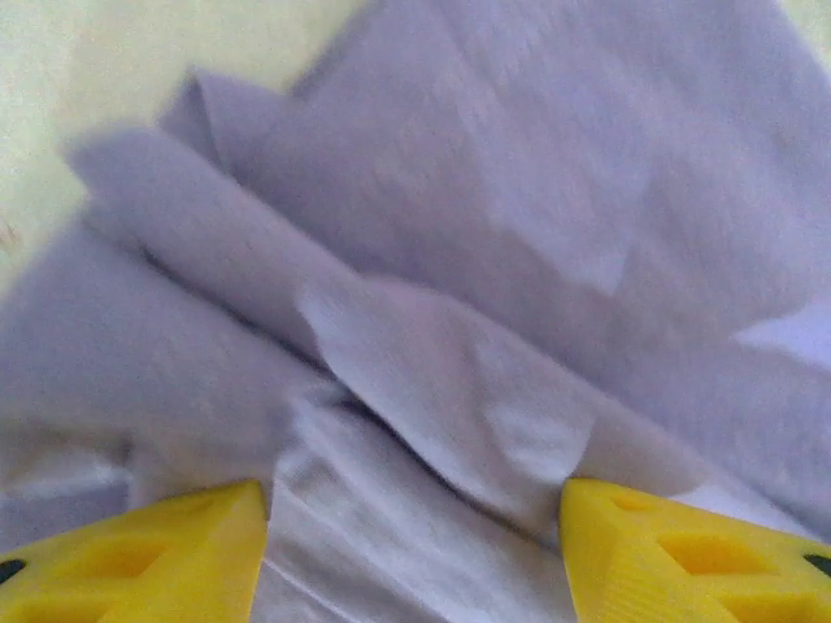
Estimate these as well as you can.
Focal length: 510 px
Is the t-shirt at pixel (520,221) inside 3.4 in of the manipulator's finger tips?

Yes

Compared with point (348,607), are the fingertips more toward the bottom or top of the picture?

Top

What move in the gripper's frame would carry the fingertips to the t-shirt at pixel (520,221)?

Right: 0.8 in / up: 1.8 in / forward: 1.0 in

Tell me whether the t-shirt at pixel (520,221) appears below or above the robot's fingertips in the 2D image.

Above

